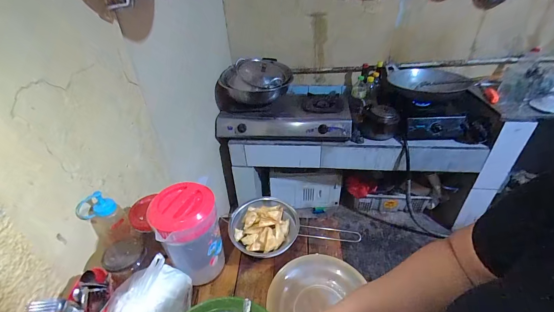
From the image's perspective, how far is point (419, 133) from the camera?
145.6cm

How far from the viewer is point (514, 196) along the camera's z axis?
176.6cm

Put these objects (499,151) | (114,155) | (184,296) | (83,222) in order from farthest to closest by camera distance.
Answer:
(499,151) > (114,155) > (83,222) > (184,296)

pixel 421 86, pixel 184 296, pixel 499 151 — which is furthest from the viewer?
pixel 421 86

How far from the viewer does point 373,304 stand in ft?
1.02

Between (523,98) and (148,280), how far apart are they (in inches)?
77.83

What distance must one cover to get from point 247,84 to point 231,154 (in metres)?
0.39

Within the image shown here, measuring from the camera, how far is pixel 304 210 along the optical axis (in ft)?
6.03

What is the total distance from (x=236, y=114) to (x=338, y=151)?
591 millimetres

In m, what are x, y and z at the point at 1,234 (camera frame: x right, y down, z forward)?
(-0.465, 0.133, 0.458)

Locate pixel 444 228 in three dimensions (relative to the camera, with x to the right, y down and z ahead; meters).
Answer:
(1.076, 0.464, 1.742)

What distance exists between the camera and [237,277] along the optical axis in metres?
0.66

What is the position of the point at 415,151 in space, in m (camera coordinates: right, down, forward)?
(0.744, -0.026, 1.457)

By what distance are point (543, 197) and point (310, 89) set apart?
65.10 inches

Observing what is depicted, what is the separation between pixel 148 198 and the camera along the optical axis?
2.261 feet

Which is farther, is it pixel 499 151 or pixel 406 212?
pixel 406 212

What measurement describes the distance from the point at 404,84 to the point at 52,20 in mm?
1690

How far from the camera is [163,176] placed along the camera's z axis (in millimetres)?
916

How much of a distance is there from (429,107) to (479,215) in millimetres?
759

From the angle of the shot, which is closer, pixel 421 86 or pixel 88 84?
pixel 88 84

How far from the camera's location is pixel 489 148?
4.640 ft

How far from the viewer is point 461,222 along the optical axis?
67.15 inches
